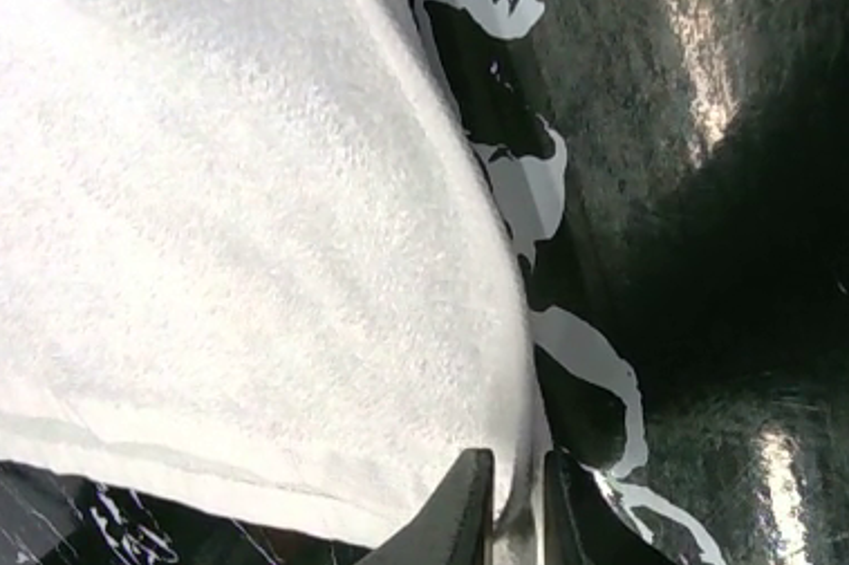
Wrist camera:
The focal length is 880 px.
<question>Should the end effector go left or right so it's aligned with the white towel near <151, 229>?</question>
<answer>left</answer>
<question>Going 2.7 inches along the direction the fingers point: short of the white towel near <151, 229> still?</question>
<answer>nope</answer>
